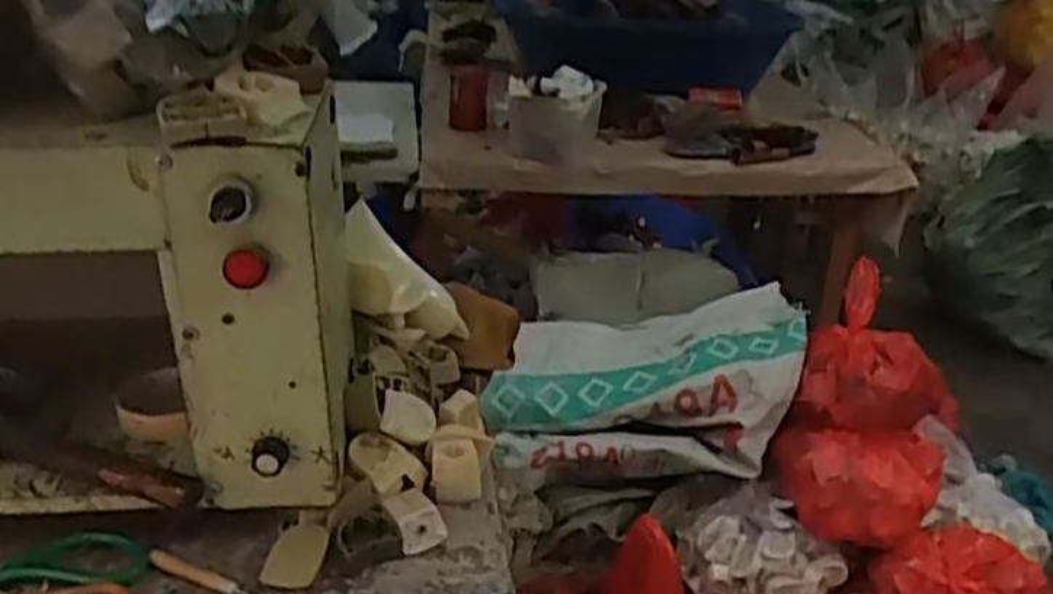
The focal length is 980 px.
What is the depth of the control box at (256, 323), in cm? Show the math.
Edge pixels: (245, 139), (270, 506)
True span ≈ 27.0 cm
Apparent span = sqrt((270 - 245)^2 + (506 - 139)^2) = 368 px
Distance = focal length * true span / apparent span = 980 * 27.0 / 368 = 71.9 cm
